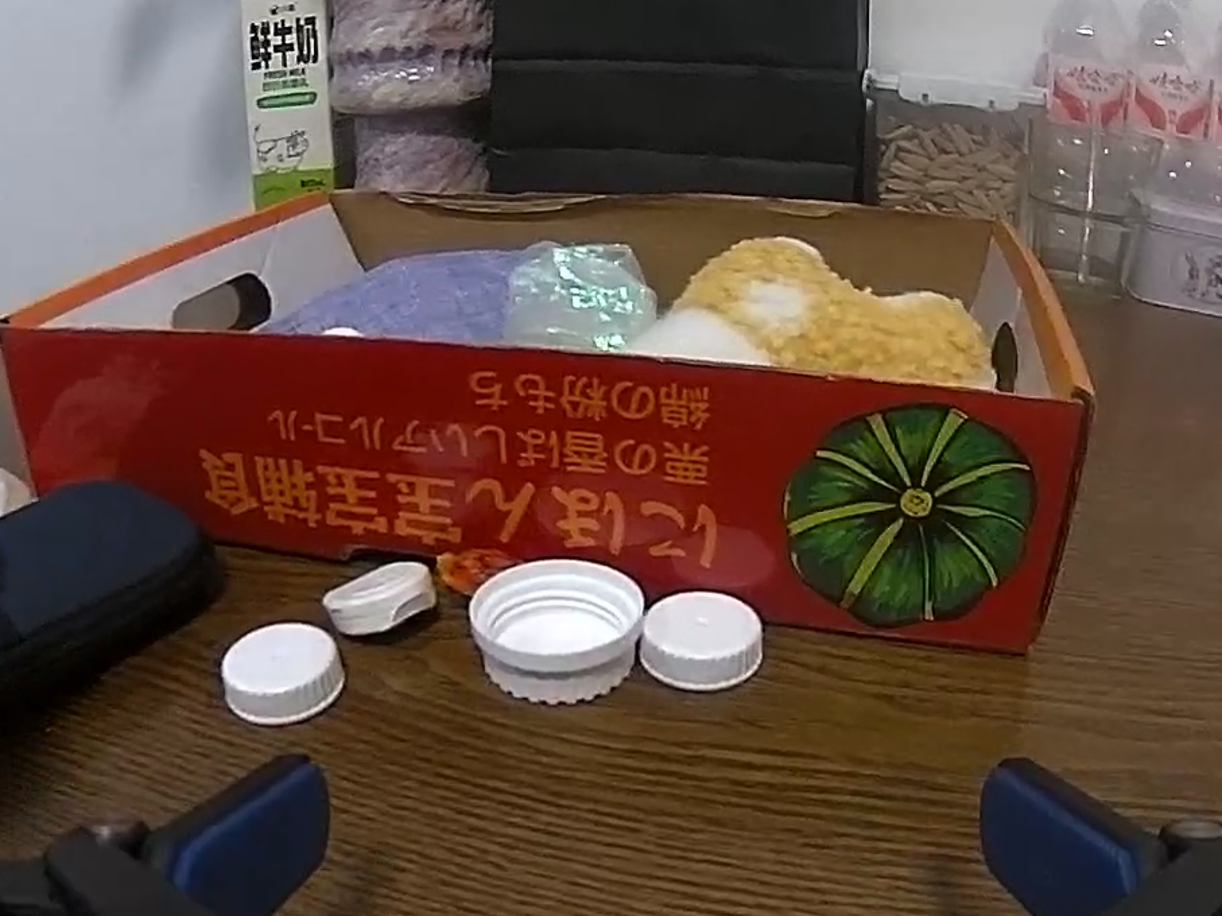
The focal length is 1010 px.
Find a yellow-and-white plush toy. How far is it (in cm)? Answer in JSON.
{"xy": [772, 305], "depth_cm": 28.6}
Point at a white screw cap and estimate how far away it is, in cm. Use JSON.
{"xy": [278, 675], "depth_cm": 22.6}
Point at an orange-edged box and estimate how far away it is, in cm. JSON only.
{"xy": [825, 499], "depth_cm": 23.9}
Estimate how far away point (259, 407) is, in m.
0.26
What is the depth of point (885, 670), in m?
0.25
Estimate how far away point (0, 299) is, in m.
1.01
